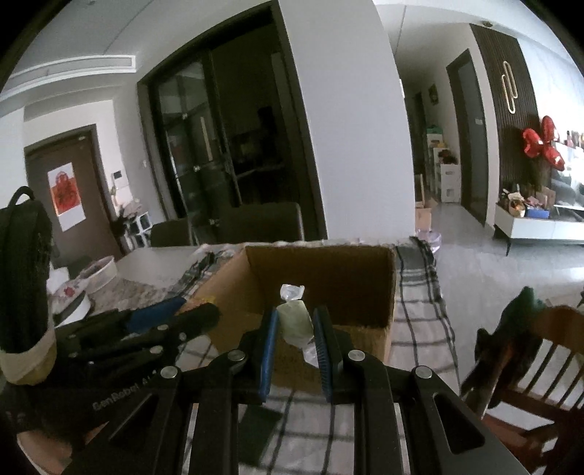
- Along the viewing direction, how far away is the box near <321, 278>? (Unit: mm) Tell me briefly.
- Estimated at 330 millimeters.
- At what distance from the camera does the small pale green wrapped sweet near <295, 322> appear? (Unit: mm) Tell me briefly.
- Looks like 114 millimeters.
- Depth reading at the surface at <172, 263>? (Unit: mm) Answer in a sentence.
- I'd estimate 782 millimeters.
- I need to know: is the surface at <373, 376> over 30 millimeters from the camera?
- yes
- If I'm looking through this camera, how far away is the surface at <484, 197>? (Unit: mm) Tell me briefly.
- 1934 millimeters.
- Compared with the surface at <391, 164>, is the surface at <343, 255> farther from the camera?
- no
